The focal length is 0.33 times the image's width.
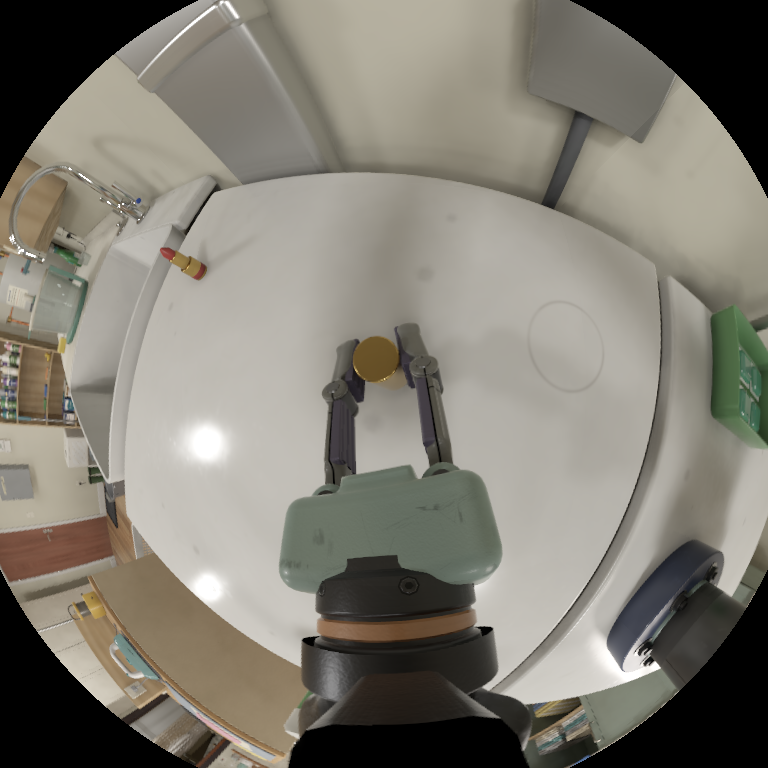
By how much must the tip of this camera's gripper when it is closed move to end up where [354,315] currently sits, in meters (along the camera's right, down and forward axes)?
(-0.021, -0.039, 0.058)

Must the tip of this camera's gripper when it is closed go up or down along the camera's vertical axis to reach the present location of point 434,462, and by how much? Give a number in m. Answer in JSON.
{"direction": "down", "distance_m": 0.036}

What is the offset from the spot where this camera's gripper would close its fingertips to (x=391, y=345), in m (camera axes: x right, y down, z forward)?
(0.005, -0.005, -0.016)

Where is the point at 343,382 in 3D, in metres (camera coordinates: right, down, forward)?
(-0.017, -0.001, 0.110)

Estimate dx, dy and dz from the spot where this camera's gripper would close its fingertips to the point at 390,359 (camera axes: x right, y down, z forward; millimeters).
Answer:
(4, 1, -16)

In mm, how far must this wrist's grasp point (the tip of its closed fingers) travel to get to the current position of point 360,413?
61

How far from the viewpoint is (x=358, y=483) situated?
65mm

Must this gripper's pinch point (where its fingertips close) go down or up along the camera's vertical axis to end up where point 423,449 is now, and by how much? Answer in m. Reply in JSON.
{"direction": "down", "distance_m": 0.056}

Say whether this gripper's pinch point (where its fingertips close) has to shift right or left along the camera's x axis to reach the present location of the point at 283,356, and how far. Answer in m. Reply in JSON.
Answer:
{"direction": "left", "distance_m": 0.080}

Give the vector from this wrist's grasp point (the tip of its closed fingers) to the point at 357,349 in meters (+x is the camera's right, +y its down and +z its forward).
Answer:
(-0.011, -0.004, -0.013)

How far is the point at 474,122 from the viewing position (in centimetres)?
14.0

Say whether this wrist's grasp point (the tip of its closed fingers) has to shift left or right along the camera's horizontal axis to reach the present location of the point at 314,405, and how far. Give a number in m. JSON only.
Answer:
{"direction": "left", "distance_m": 0.050}

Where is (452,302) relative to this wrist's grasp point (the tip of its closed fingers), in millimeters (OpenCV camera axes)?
(51, -47, 45)

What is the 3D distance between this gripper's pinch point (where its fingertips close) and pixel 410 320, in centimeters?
6.3

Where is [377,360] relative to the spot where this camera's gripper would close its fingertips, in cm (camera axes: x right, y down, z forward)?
(-0.1, 0.2, -1.5)

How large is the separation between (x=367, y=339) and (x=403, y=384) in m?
0.045

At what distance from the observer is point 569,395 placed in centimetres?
15.1

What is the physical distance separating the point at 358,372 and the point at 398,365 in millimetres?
18

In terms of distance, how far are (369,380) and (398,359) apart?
0.016 m

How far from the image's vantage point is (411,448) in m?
0.169
